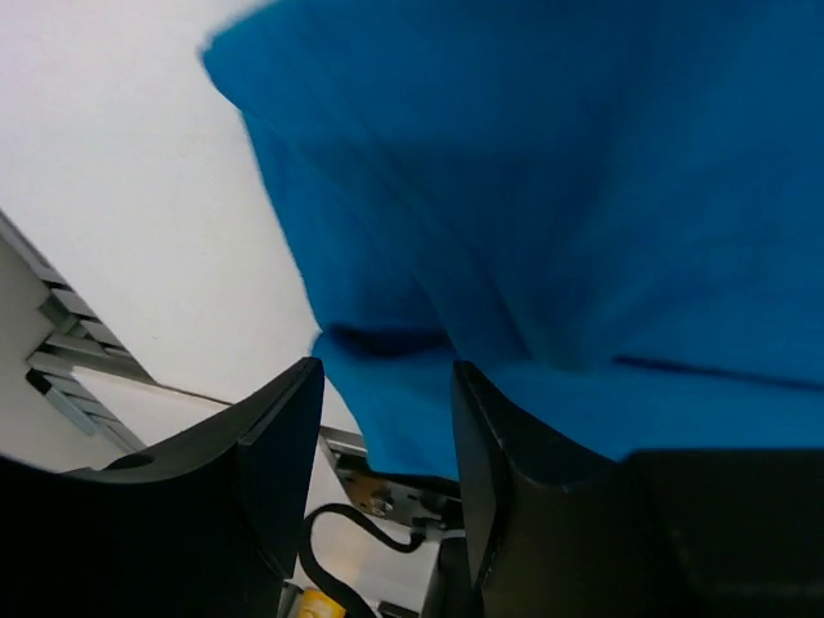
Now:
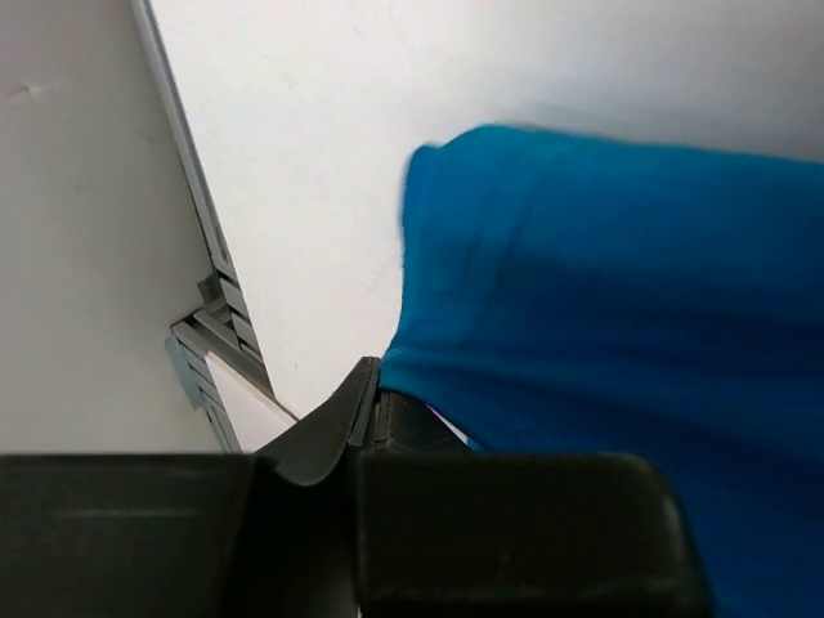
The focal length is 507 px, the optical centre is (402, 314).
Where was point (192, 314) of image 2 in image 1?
[45, 342]
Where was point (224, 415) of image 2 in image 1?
[123, 427]
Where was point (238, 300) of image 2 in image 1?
[78, 303]
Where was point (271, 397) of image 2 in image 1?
[151, 382]
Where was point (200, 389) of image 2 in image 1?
[87, 413]
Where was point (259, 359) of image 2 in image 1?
[127, 355]
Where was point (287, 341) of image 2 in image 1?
[135, 316]
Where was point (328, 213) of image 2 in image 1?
[101, 164]
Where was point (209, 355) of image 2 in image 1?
[75, 370]
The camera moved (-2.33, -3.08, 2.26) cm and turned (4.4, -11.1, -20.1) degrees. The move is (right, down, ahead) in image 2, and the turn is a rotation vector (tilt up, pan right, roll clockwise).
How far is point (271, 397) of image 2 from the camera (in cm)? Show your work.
In image 1: (151, 382)
Lens distortion: small
With the camera's turn undone = (151, 382) rotated by (-4.4, 11.1, 20.1) degrees = (247, 346)
Parallax in y = 346 − 397 = -51 px
Pixels from centre = 346 − 314 = 32 px
Depth = (focal length × move down − pixels from centre × move ahead) / parallax = (507 × (-3.08) − 32 × 2.26) / (-51) = (-1561.56 − 72.32) / (-51) = -1633.88 / (-51) = 32.0 cm
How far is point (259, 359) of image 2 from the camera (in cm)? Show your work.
In image 1: (127, 355)
Lens distortion: small
With the camera's turn undone = (127, 355) rotated by (-4.4, 11.1, 20.1) degrees = (237, 315)
Parallax in y = 315 − 359 = -44 px
Pixels from centre = 315 − 314 = 1 px
Depth = (focal length × move down − pixels from centre × move ahead) / parallax = (507 × (-3.08) − 1 × 2.26) / (-44) = (-1561.56 − 2.26) / (-44) = -1563.82 / (-44) = 35.5 cm
